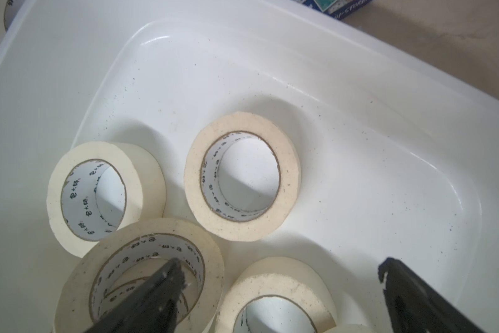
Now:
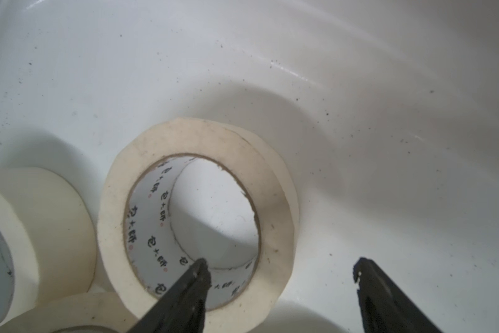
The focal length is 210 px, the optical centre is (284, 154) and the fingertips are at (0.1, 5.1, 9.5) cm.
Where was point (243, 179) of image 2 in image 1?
[272, 146]
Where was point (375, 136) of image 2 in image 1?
[347, 129]
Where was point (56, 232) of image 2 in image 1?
[149, 180]
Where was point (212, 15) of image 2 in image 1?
[254, 56]
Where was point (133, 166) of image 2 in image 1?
[209, 137]
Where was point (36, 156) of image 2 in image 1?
[130, 137]
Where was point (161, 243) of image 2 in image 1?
[214, 190]
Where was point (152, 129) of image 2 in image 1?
[221, 117]
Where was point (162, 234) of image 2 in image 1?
[215, 185]
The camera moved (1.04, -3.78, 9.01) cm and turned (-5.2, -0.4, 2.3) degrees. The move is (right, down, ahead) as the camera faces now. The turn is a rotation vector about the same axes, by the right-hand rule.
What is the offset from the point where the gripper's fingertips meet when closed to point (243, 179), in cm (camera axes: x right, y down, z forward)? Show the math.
Same point in image 1: (272, 146)
Lens distortion: small
Corrected for the turn = (272, 146) rotated by (5.2, 0.4, -2.3) degrees = (273, 127)
Disparity in y = 127 - 179 = -52 px
Pixels from centre = 127 - 154 = -27 px
Depth = (focal length * move down - pixels from centre * move ahead) / disparity = (210 * (-3.78) - (-27) * 9.01) / (-52) = (-793.8 - (-243.27)) / (-52) = -550.53 / (-52) = 10.6 cm
Right of the camera = (x - centre x) * depth / focal length = (243 - 284) * 10.6 / 210 = -2.1 cm
Down from the camera = (y - centre y) * depth / focal length = (179 - 154) * 10.6 / 210 = 1.3 cm
Offset = (right, down, depth) - fingertips = (-2.1, 1.3, 10.6) - (0.1, 5.1, 9.5) = (-2.2, -3.8, 1.1) cm
Is that point where the fingertips would close? no
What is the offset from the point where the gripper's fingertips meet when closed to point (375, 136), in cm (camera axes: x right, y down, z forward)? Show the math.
Same point in image 1: (347, 129)
Lens distortion: small
Corrected for the turn = (347, 129) rotated by (5.2, 0.4, -2.3) degrees = (348, 107)
Disparity in y = 107 - 136 = -29 px
Pixels from centre = 107 - 154 = -47 px
Depth = (focal length * move down - pixels from centre * move ahead) / disparity = (210 * (-3.78) - (-47) * 9.01) / (-29) = (-793.8 - (-423.47)) / (-29) = -370.33 / (-29) = 12.8 cm
Right of the camera = (x - centre x) * depth / focal length = (375 - 284) * 12.8 / 210 = 5.5 cm
Down from the camera = (y - centre y) * depth / focal length = (136 - 154) * 12.8 / 210 = -1.1 cm
Offset = (right, down, depth) - fingertips = (5.5, -1.1, 12.8) - (0.1, 5.1, 9.5) = (5.4, -6.2, 3.3) cm
Is that point where the fingertips would close? no
